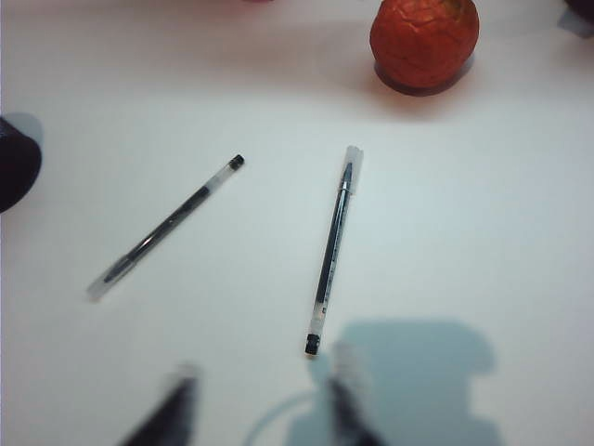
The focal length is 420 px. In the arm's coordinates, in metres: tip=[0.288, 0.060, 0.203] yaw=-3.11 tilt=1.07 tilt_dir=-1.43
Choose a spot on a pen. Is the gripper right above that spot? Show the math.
Pen: at (118, 269)
Where the gripper would land: (349, 431)
Offset right in the image ≈ -0.167 m
Offset up in the image ≈ 0.105 m
Image right, in the arm's axes = (cos(yaw), sin(yaw)) = (cos(-3.11), sin(-3.11)) = (-1.000, -0.032)
Image up, in the arm's axes = (-sin(yaw), cos(yaw)) = (0.032, -1.000)
Move = offset right × image right + offset up × image up = -0.167 × (-1.000, -0.032) + 0.105 × (0.032, -1.000) = (0.170, -0.100) m
Goal = tip + move = (0.288, 0.060) + (0.170, -0.100) = (0.458, -0.040) m
Length of the move = √(0.170² + (-0.100)²) = 0.197 m
Lined up (within 0.02 m)? 0.197 ≥ 0.02, so no
